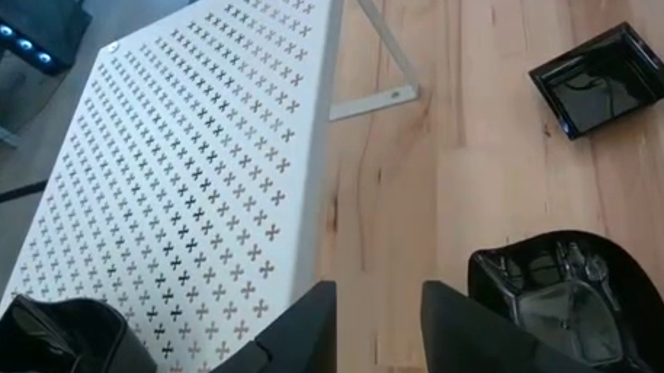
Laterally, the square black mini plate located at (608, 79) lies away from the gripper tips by 15.2cm to the right.
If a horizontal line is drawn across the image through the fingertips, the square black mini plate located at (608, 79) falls above it.
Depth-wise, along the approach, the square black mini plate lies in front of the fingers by 19.9cm.
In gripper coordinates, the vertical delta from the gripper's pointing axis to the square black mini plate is 4.1cm up.
